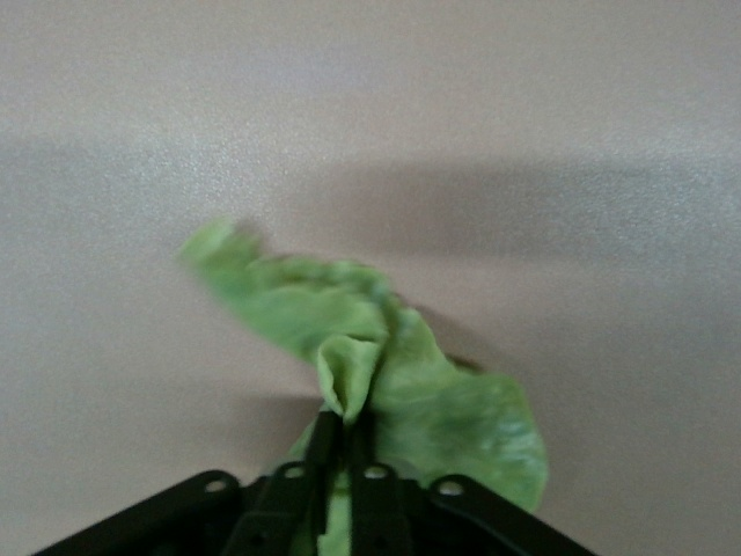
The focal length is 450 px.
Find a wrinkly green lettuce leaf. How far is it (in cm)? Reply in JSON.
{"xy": [446, 419], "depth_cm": 15.2}
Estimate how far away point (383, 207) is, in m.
0.147
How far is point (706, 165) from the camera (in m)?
0.141
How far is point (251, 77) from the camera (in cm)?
14.0
